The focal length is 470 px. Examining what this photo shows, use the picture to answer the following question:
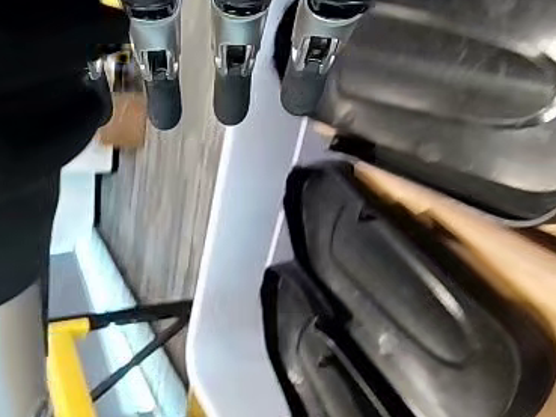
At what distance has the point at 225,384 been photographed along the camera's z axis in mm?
458

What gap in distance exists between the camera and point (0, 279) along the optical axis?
0.060 meters

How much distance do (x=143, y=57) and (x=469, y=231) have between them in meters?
0.234

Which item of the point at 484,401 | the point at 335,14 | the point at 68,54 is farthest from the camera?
the point at 484,401

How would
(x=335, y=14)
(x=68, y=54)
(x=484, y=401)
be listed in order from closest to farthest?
(x=68, y=54)
(x=335, y=14)
(x=484, y=401)

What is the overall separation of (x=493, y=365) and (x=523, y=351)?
19 millimetres

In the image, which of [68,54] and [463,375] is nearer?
[68,54]

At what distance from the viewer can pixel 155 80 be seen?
15.2 centimetres

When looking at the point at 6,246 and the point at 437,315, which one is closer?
the point at 6,246

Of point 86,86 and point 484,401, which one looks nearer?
point 86,86

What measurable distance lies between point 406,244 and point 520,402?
10.4 centimetres

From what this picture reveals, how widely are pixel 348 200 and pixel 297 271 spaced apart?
0.282 feet

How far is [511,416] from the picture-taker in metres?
0.276

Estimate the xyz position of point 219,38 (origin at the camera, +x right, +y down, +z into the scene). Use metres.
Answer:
(-0.017, -0.050, 0.136)

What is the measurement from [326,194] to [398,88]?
124mm

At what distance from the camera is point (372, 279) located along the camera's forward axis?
352 mm

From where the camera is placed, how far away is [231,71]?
14.8 cm

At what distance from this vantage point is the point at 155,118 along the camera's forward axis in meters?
0.174

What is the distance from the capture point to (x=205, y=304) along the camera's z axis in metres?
0.484

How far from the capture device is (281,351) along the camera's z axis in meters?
0.437

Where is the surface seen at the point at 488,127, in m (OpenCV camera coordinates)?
(0.102, -0.041, 0.251)

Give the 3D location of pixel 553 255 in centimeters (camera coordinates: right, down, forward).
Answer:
(14.0, 2.3, 27.2)

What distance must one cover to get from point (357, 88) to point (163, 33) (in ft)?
0.643
